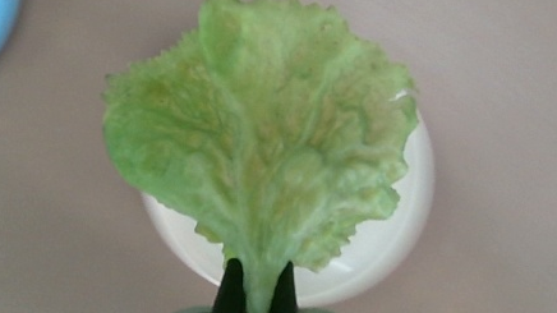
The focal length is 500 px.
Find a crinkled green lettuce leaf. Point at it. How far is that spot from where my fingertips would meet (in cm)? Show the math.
Where the fingertips would meet: pixel (264, 290), depth: about 16.4 cm
Crinkled green lettuce leaf: pixel (266, 128), depth: about 15.7 cm
Forward = object depth - fingertip depth = 15.7 - 16.4 = -0.7 cm
Right of the fingertips: about 0.1 cm
Down from the fingertips: about -5.4 cm
Total distance = sqrt(forward^2 + right^2 + down^2) = sqrt((-0.7)^2 + 0.1^2 + (-5.4)^2) = 5.4 cm
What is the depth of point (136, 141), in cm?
15.7
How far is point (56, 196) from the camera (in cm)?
39.1
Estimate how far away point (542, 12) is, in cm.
33.9
